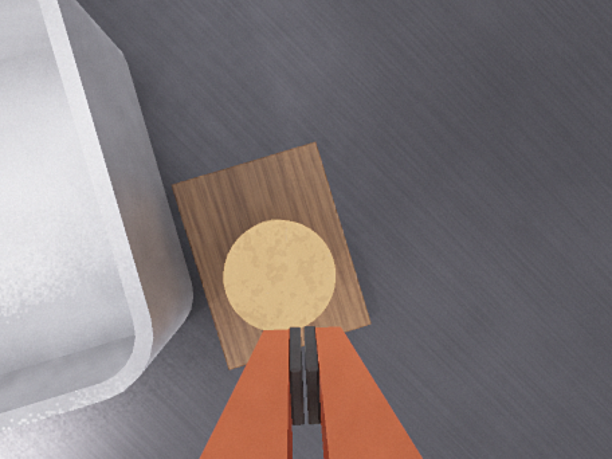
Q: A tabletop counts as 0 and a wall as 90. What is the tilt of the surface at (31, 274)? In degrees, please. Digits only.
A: 0
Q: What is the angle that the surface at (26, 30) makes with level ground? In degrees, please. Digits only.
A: 90
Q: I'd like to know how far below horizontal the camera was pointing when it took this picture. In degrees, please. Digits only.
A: 86
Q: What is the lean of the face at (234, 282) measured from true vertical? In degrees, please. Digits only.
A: 90
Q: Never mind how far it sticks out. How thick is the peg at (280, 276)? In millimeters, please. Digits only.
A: 29
